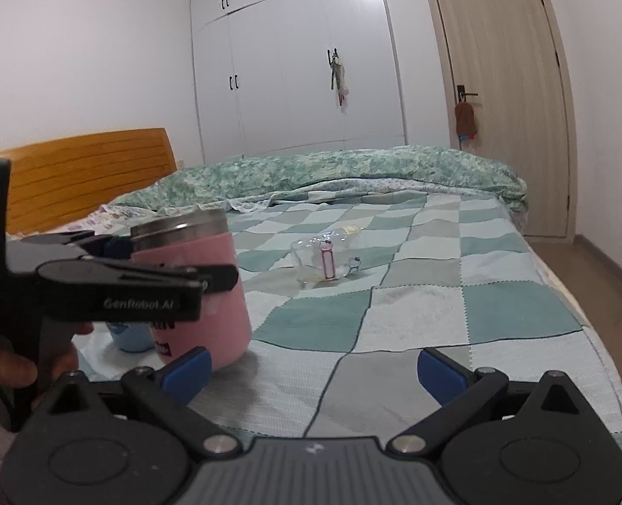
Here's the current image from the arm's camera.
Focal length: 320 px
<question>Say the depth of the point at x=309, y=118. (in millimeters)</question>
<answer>2193 mm.</answer>
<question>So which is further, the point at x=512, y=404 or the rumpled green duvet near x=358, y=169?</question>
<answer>Probably the rumpled green duvet near x=358, y=169.</answer>
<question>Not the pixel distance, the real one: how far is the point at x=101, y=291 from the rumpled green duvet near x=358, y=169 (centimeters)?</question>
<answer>Somewhere around 96.6 cm.</answer>
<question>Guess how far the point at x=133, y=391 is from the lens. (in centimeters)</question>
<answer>Depth: 7.2 cm.</answer>
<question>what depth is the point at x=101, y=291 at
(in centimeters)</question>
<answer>The point at x=101, y=291 sits about 12.1 cm away.</answer>
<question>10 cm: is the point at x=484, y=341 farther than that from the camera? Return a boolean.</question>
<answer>true</answer>
